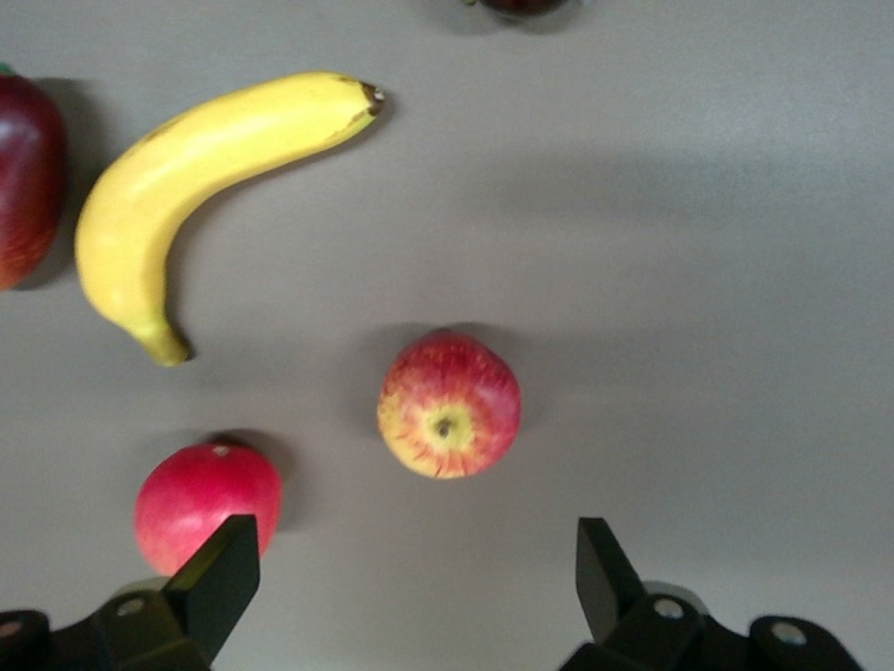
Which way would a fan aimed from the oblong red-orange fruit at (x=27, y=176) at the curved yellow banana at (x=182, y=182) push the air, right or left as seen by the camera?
right

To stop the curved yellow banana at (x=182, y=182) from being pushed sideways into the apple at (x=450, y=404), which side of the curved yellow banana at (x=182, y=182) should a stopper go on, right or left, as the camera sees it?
right

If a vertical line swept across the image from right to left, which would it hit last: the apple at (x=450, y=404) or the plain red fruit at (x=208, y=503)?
the plain red fruit

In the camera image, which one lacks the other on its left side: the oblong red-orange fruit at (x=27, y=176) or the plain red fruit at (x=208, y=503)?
the oblong red-orange fruit

